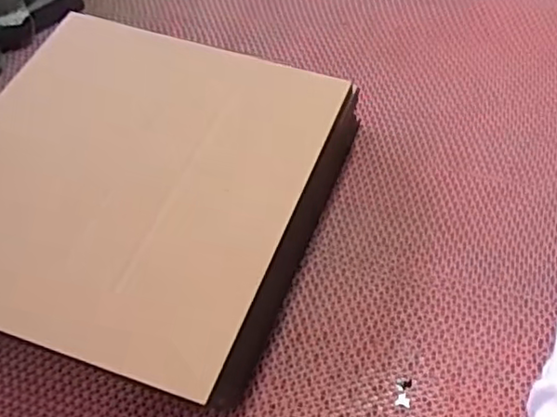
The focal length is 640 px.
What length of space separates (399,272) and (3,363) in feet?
0.91

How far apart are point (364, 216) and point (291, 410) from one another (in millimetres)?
152

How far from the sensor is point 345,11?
61.1 centimetres

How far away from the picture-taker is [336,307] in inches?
18.12

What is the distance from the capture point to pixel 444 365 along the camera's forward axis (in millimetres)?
428

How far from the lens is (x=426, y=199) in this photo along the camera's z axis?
499 millimetres

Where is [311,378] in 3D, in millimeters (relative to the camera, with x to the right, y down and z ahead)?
(23, 112, 437)

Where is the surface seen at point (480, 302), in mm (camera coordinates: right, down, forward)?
(144, 67, 449)

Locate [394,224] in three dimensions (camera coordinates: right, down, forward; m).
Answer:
(0.090, 0.012, 0.489)

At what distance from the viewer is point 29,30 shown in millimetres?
616

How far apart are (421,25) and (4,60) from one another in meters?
0.38

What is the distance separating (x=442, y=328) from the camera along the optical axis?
44.3cm

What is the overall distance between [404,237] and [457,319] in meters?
0.07

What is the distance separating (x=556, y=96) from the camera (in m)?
0.53

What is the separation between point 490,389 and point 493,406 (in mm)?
11

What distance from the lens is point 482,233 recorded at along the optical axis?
0.48m

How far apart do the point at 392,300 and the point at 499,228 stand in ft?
0.34

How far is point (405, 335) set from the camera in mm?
444
